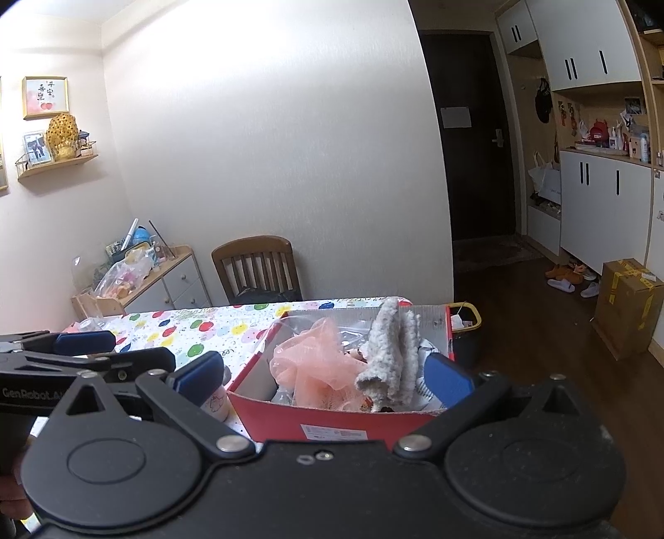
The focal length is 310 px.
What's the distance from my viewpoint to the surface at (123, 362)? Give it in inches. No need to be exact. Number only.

6

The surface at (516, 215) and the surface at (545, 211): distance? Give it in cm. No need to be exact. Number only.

51

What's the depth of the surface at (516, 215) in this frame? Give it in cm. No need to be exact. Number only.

265

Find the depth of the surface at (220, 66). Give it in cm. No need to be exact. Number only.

111

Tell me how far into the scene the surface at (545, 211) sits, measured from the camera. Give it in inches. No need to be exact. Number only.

85

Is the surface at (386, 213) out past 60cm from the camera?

Yes

